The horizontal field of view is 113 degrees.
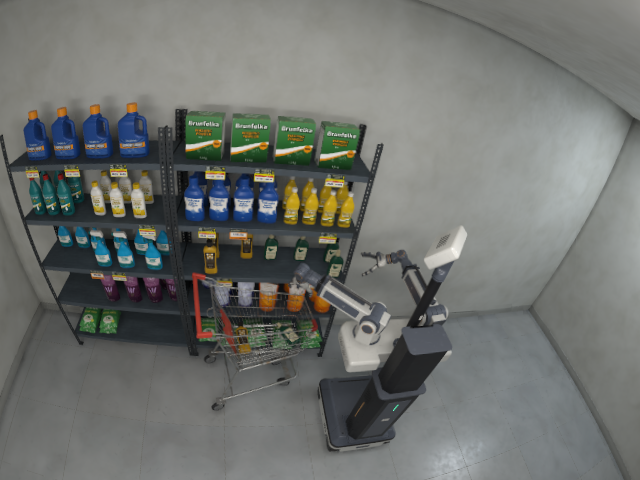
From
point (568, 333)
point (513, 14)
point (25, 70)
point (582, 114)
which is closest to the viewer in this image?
point (513, 14)

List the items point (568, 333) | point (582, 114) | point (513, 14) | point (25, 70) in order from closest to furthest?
point (513, 14), point (25, 70), point (582, 114), point (568, 333)

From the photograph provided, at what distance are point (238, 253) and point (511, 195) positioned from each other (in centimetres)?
222.8

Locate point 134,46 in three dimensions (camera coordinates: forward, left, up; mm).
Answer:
(1362, 1015, 1059)

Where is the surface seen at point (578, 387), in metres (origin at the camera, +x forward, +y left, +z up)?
(2.589, -2.913, -1.662)

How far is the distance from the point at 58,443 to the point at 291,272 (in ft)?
7.302

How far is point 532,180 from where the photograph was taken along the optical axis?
2.334 metres

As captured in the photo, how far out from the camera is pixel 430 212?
7.793ft

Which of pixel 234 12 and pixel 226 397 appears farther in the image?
pixel 226 397

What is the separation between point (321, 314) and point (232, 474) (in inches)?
52.51

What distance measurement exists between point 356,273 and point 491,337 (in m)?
1.843

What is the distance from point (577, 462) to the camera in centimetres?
187.3

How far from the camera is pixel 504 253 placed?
2822 millimetres

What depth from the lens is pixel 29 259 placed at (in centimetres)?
201.8

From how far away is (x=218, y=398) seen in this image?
6.795 ft

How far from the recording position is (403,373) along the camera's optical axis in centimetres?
137.8

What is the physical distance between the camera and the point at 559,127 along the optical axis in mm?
2046

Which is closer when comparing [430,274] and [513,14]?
[513,14]

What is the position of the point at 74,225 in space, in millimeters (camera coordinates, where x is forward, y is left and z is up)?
(1563, 1467, 87)

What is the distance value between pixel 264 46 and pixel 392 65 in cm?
73.6

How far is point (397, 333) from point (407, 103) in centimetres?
135.5

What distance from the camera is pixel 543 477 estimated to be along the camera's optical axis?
1.804m

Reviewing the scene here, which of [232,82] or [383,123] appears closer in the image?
[232,82]
